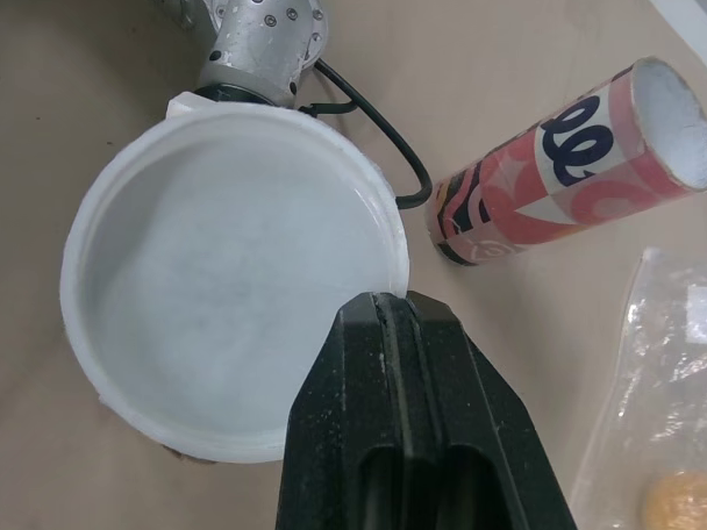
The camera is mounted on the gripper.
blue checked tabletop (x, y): no blue checked tabletop visible
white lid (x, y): column 226, row 280
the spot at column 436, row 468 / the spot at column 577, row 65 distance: 50 centimetres
